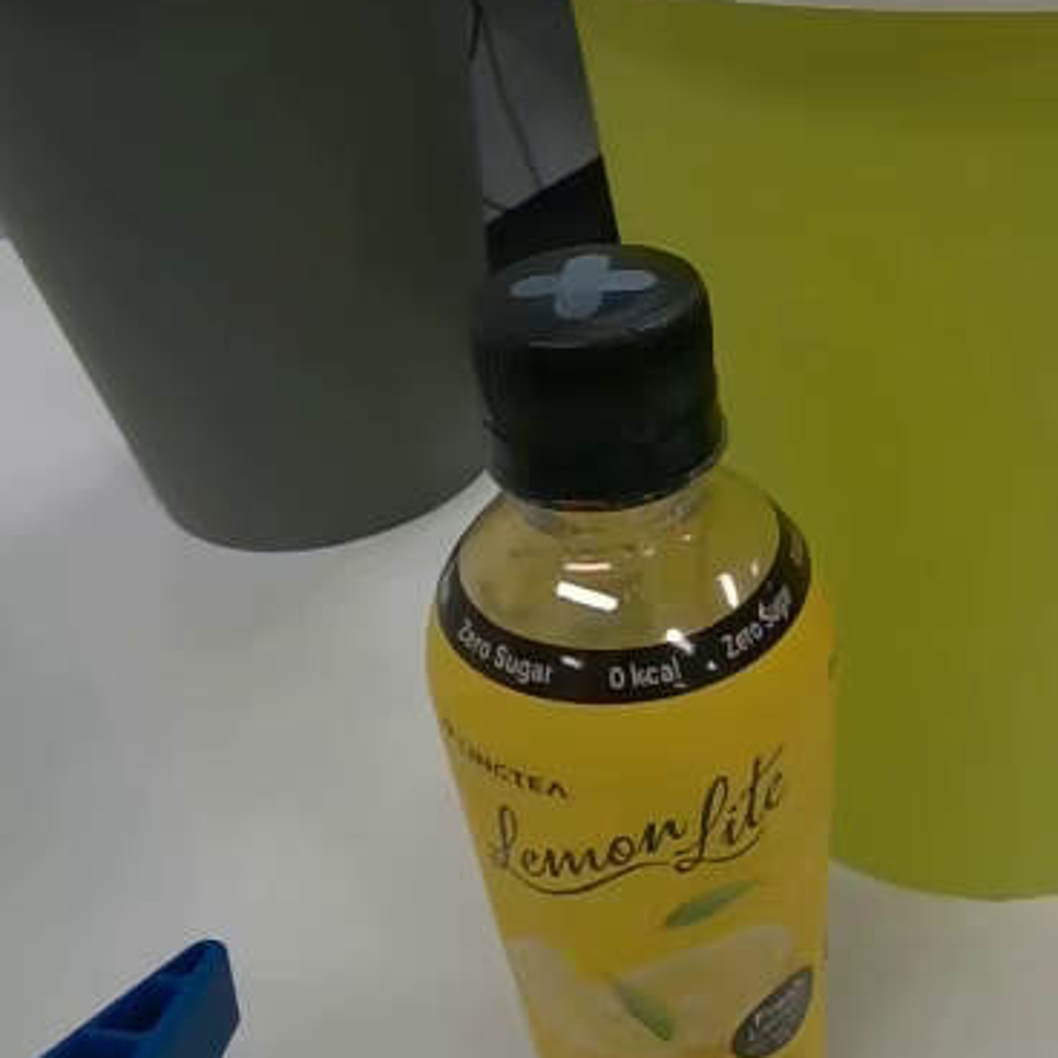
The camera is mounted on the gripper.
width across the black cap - 0.028 m
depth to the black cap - 0.131 m
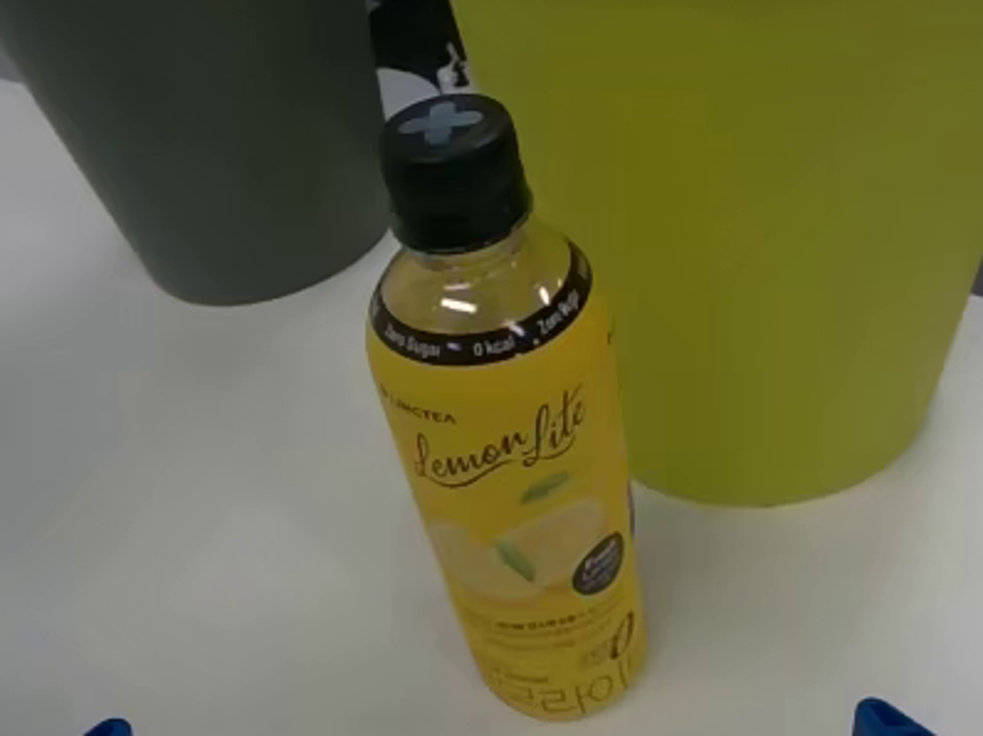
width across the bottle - 0.058 m
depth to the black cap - 0.199 m
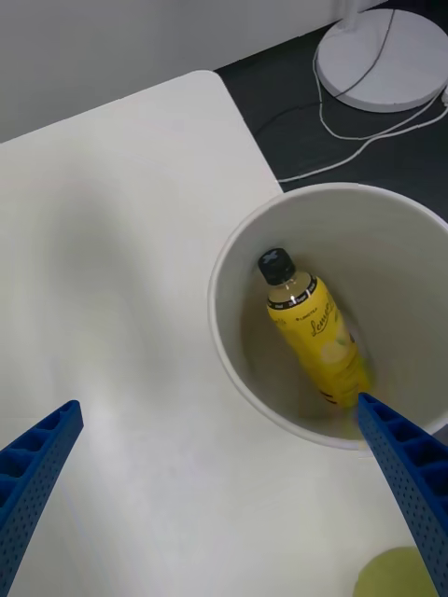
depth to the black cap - 0.346 m
